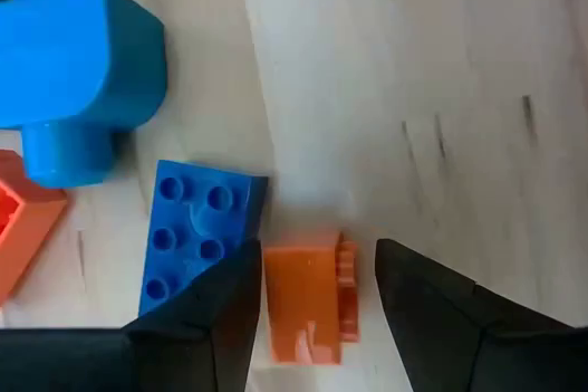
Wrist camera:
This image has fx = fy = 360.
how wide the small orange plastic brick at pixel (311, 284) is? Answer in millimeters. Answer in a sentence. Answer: The breadth of the small orange plastic brick at pixel (311, 284) is about 24 millimeters.
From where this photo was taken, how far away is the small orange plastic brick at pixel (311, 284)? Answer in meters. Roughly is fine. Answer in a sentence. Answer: Relative to the camera, the small orange plastic brick at pixel (311, 284) sits at a depth of 0.10 meters.
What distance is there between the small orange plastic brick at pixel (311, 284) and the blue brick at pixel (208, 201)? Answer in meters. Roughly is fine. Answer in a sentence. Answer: The real-world distance between the small orange plastic brick at pixel (311, 284) and the blue brick at pixel (208, 201) is approximately 0.04 meters.
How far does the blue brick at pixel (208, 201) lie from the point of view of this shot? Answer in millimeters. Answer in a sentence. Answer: The blue brick at pixel (208, 201) appears at a camera distance of 110 millimeters.
